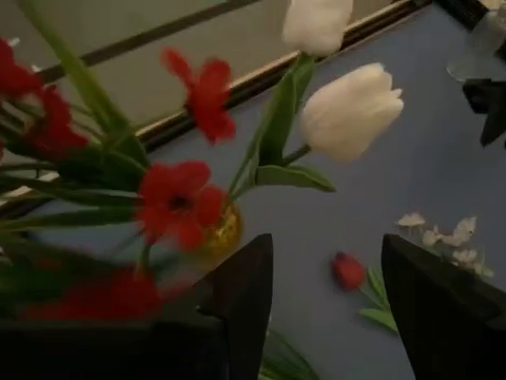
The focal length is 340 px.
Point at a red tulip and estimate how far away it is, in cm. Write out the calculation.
Position in the image: (347, 268)
Opposite edges: (334, 259), (361, 285)
Span in pixels = √((361 - 334)² + (285 - 259)²) = 37 px
Actual span ≈ 4.5 cm
Depth = focal length × actual span / span in pixels = 340 × 4.5 / 37 = 41.4 cm
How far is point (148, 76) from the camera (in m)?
1.472
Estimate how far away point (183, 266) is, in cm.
38.9
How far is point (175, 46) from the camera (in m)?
1.574
